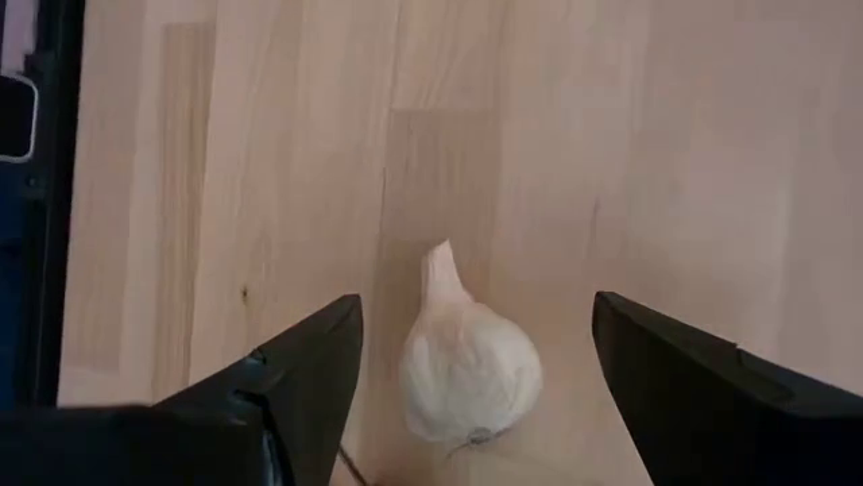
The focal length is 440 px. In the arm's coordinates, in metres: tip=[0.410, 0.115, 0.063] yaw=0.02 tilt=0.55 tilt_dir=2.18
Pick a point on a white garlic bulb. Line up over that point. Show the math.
White garlic bulb: at (472, 369)
Spot straight below the gripper: (499, 309)
Offset right in the picture ≈ -0.004 m
Offset up in the picture ≈ -0.016 m
Picture right, in the arm's axes = (cos(yaw), sin(yaw)) = (cos(0.02), sin(0.02)) = (1.000, 0.020)
Picture up, in the arm's axes = (-sin(yaw), cos(yaw)) = (-0.020, 1.000)
Move = offset right × picture right + offset up × picture up = -0.004 × (1.000, 0.020) + (-0.016) × (-0.020, 1.000) = (-0.004, -0.016) m
Goal = tip + move = (0.410, 0.115) + (-0.004, -0.016) = (0.406, 0.099) m
Length of the move = √((-0.004)² + (-0.016)²) = 0.016 m
Lined up already (within 0.02 m)? 0.016 < 0.02, so yes
